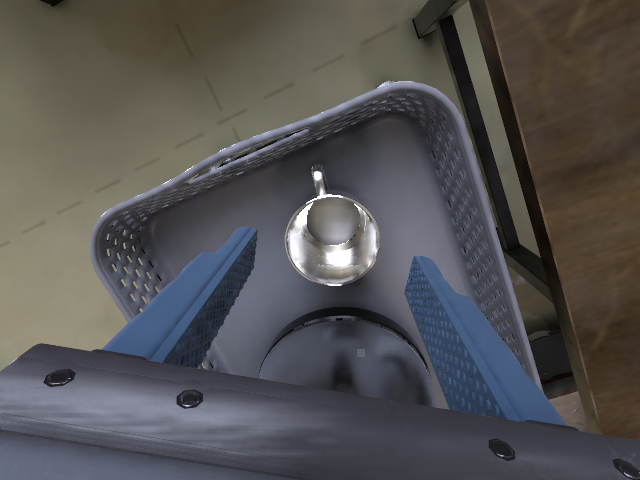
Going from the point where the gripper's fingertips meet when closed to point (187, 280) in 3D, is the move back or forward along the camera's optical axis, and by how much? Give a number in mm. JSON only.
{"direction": "back", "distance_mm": 75}

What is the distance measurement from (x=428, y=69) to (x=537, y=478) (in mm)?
674

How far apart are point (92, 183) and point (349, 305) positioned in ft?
2.11

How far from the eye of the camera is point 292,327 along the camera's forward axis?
30.4 cm

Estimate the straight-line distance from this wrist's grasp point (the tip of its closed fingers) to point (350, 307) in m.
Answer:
0.11

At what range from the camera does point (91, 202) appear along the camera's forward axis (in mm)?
732

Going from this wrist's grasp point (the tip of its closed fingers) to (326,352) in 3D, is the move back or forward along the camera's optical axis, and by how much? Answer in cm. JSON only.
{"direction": "forward", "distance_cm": 5.1}

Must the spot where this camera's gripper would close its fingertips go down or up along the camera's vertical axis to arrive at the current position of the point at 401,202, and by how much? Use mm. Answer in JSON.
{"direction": "up", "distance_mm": 41}

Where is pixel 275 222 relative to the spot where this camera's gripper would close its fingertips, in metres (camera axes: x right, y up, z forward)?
(-0.042, 0.026, 0.084)

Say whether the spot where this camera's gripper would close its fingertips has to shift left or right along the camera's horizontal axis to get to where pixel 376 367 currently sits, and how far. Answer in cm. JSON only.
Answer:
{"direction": "right", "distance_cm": 3.1}

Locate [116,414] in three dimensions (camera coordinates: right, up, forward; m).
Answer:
(-0.034, -0.029, 0.062)

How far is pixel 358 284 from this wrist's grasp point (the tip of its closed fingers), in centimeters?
10.4

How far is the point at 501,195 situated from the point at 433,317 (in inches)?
19.64

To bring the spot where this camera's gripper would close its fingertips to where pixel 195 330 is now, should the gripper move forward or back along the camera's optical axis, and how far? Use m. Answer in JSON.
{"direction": "back", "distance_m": 0.095}

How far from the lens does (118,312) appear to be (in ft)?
2.65

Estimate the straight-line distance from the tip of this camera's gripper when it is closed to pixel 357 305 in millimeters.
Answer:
115

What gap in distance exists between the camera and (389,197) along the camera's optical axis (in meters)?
0.28

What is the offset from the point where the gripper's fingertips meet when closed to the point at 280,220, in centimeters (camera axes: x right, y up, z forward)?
(-3.8, 2.8, 8.4)

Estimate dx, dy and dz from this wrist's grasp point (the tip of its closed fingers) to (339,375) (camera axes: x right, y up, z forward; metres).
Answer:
(0.006, -0.075, 0.029)

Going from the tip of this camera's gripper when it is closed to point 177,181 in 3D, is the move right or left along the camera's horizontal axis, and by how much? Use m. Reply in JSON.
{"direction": "left", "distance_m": 0.096}
